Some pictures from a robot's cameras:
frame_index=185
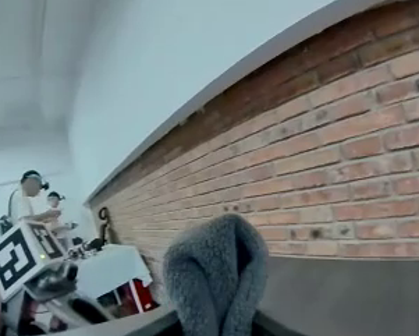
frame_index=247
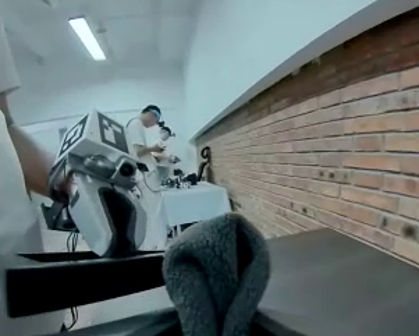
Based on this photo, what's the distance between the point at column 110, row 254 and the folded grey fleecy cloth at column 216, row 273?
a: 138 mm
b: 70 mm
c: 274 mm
a
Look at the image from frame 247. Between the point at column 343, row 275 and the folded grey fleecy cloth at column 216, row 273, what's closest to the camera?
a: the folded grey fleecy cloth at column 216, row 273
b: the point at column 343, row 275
a
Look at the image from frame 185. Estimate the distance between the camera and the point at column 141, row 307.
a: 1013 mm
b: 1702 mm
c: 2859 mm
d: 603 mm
b
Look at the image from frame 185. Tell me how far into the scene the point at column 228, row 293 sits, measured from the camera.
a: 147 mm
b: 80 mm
b
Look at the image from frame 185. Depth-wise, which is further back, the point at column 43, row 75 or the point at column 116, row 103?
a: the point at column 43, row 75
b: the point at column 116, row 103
a
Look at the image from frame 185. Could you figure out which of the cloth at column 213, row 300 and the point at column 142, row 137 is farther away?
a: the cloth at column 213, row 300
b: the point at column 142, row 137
b
